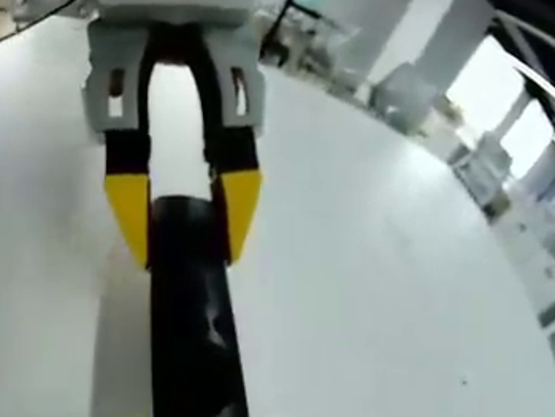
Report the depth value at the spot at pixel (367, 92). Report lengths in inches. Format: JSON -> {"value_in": 96.1}
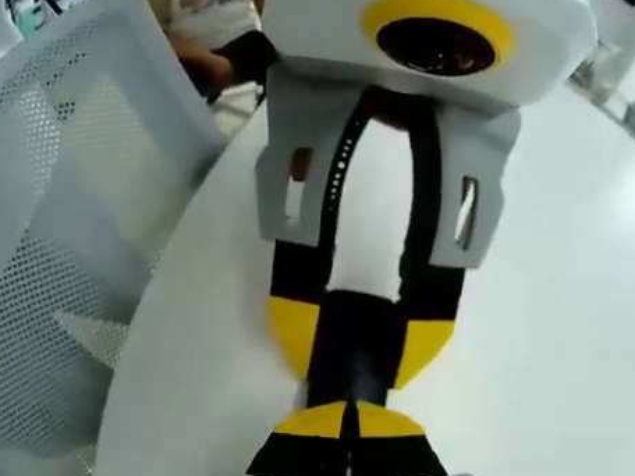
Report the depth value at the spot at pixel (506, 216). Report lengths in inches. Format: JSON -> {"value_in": 7.6}
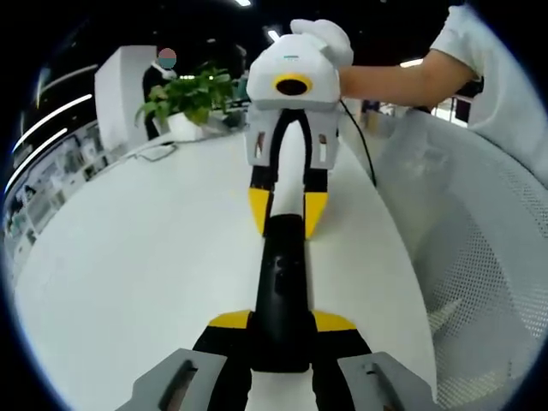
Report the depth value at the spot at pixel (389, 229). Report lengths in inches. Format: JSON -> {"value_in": 7.5}
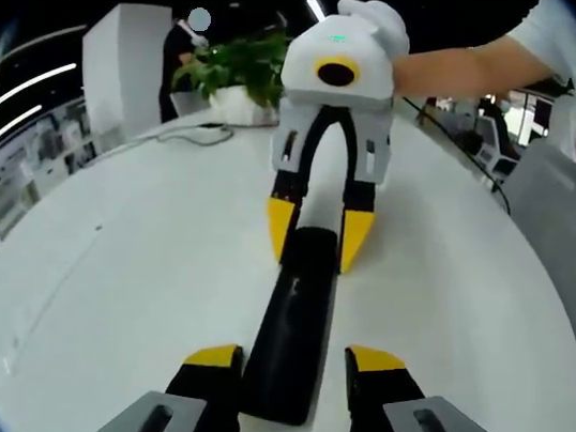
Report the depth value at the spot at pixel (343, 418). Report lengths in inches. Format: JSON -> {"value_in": 3.2}
